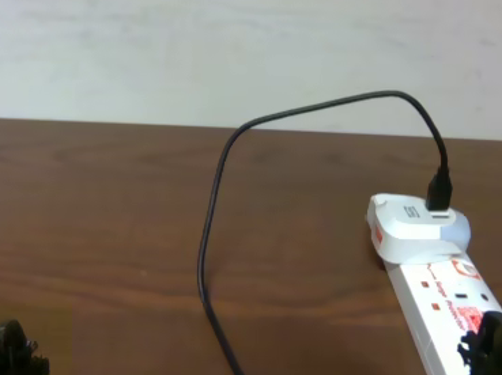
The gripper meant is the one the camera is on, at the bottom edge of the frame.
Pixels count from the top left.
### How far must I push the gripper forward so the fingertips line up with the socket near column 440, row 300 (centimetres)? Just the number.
17.2

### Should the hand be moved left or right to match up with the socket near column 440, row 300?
right

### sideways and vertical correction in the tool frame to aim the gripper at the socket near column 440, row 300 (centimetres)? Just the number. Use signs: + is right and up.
[13.3, -11.7]

